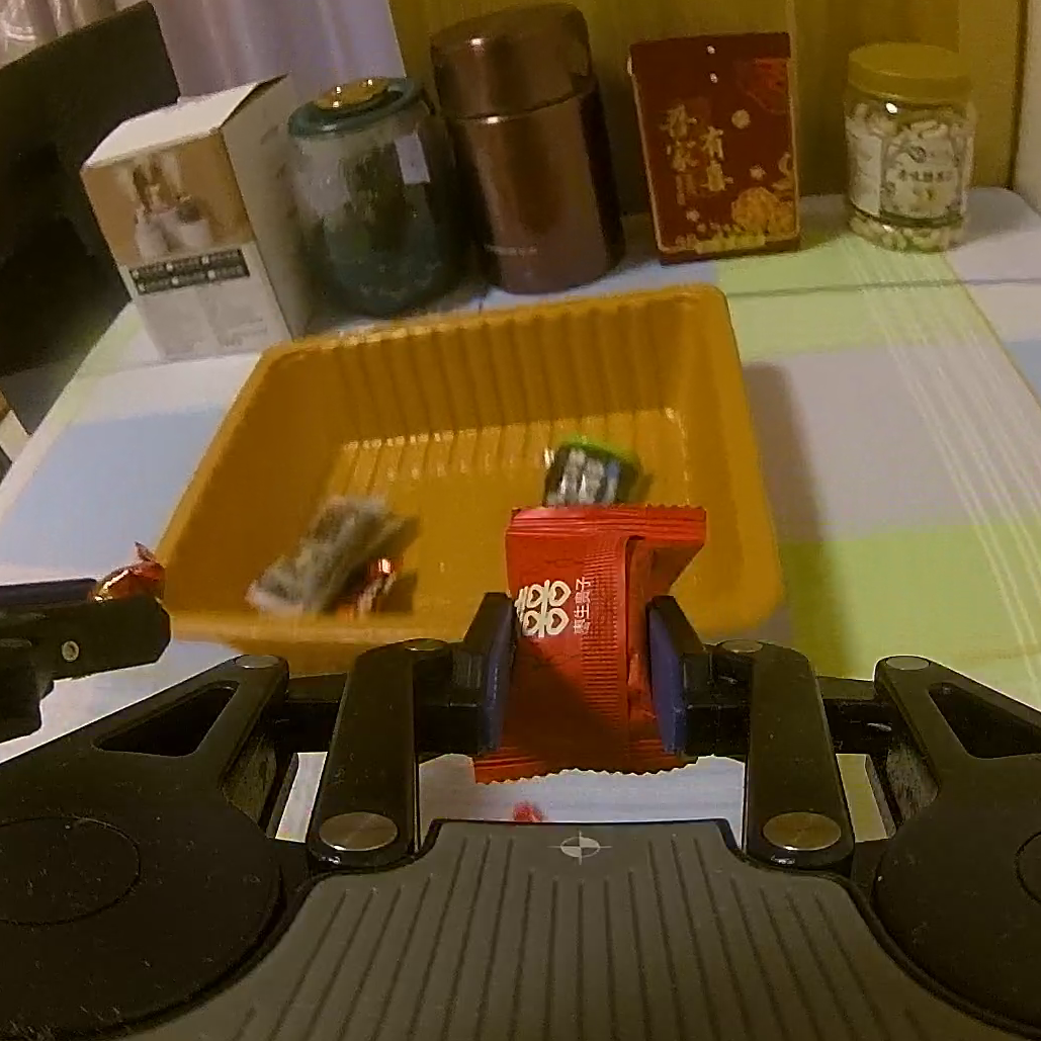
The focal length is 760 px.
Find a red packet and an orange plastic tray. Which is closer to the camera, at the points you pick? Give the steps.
Red packet: pixel (583, 570), depth ~ 14.0 cm
Orange plastic tray: pixel (442, 419), depth ~ 43.6 cm
Compare the depths: 14.0 < 43.6
Closer to the camera: red packet
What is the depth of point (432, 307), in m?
0.556
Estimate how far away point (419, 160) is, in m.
0.492
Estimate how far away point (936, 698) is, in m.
0.079
